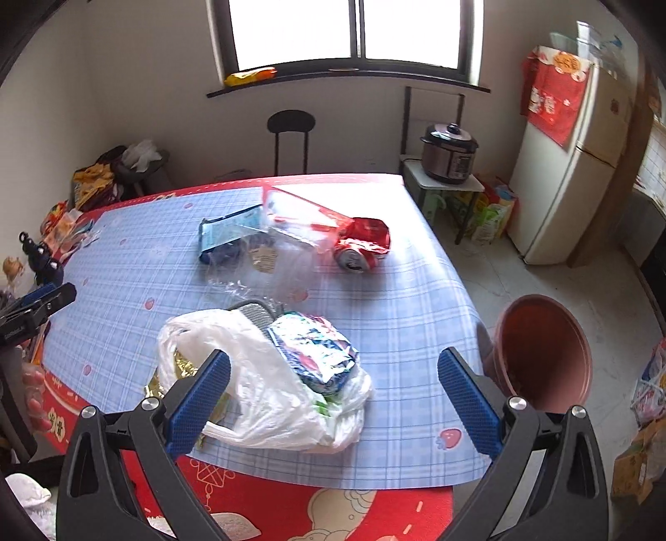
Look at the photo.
Question: Tell me which of pixel column 344, row 177 and pixel column 214, row 93 is more distant from the lens.
Answer: Pixel column 214, row 93.

Question: What's the depth to pixel column 520, row 157? A rough figure will do. Don't use digits.
Answer: Forty-six inches.

Question: How far away does pixel column 508, row 155 sit from the point where this was shot? A rough figure will do. Don't use digits.
Answer: Fifty-one inches.

Question: How far does the camera sit from pixel column 422, row 274? A rough figure will do. Don't use digits.
Answer: Fifteen inches.

Question: please estimate depth for pixel column 432, row 112
A rough figure will do. Don't use digits.
Answer: Forty-six inches.

Question: Find the depth of pixel column 459, row 373. A rough figure will do. Don't use digits.
Answer: Three inches.

